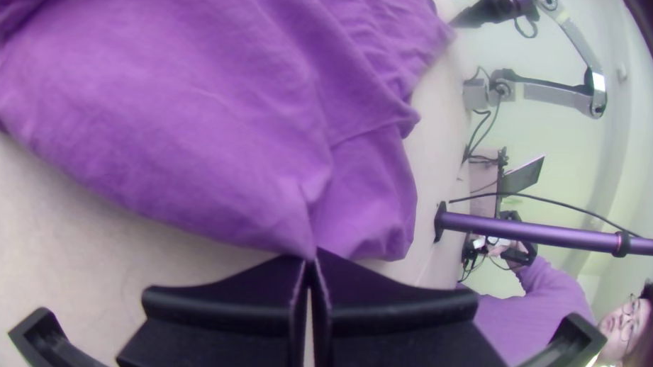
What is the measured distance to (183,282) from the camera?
9.6 centimetres

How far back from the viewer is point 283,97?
116 millimetres

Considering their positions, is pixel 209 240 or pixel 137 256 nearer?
pixel 137 256

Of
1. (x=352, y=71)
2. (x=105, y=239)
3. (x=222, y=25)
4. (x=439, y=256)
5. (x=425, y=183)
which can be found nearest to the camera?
(x=105, y=239)

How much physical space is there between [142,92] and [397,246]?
0.184 m

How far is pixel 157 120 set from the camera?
7.3 centimetres

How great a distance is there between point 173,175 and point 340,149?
9.3 centimetres

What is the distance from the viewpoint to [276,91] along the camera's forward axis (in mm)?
114

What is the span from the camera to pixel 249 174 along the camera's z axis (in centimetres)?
9.4

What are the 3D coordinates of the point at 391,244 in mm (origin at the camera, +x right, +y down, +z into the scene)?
(48, 44, 170)

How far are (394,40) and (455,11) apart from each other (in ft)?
2.026

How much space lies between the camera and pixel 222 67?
0.098 meters

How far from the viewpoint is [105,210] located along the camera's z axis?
0.228 feet

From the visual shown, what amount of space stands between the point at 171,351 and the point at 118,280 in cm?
7.9

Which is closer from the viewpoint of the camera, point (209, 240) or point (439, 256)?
point (209, 240)

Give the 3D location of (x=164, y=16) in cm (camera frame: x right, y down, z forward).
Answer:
(-7.2, -7.8, 7.4)

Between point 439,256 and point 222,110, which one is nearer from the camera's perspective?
point 222,110

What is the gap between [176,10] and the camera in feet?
0.252

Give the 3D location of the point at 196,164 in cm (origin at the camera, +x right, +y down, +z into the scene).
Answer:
(-4.8, -0.7, 8.2)

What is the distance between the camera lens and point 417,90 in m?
0.270

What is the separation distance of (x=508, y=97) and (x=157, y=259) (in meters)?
0.628

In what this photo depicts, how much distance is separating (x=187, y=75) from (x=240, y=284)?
3.46 inches

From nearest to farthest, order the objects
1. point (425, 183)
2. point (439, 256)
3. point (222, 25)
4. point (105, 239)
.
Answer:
point (105, 239), point (222, 25), point (425, 183), point (439, 256)
